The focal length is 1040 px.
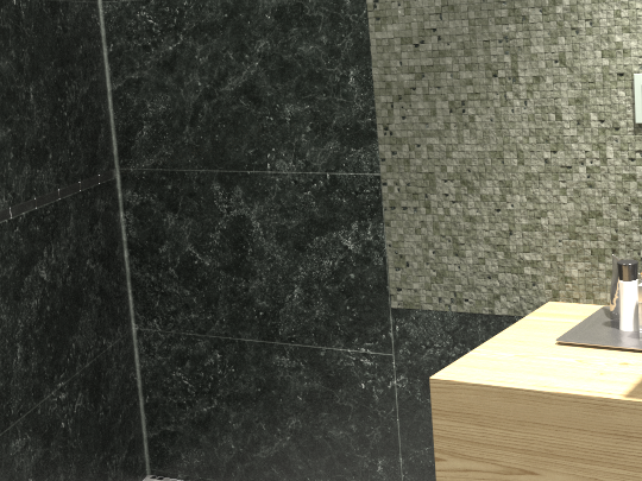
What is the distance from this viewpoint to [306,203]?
3279 mm

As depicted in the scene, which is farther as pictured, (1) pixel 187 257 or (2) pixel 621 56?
(1) pixel 187 257

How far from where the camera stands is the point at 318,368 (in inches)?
133

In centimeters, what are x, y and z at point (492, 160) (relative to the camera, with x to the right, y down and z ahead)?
(47, -22, 286)

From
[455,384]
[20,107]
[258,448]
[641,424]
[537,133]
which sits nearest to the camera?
[641,424]

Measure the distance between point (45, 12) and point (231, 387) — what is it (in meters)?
1.30

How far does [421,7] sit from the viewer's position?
2.89m

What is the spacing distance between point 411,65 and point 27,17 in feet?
3.50

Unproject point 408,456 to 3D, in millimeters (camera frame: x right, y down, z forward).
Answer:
(267, 656, 3244)

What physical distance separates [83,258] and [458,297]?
1.18m

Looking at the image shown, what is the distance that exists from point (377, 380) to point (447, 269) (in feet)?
1.49

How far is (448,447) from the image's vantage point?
2.35m

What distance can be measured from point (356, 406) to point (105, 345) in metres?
0.84

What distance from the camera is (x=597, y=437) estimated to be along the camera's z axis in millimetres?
2124

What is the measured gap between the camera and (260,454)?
3.60m

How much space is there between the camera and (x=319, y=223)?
327 centimetres

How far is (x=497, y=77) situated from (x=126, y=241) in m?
1.53

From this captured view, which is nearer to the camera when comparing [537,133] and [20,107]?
[537,133]

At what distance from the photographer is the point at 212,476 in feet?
12.3

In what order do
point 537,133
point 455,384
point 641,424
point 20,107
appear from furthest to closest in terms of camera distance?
1. point 20,107
2. point 537,133
3. point 455,384
4. point 641,424

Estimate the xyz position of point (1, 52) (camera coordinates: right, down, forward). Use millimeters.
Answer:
(-815, -500, 2975)

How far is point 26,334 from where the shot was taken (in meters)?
3.08

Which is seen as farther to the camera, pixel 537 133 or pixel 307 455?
pixel 307 455
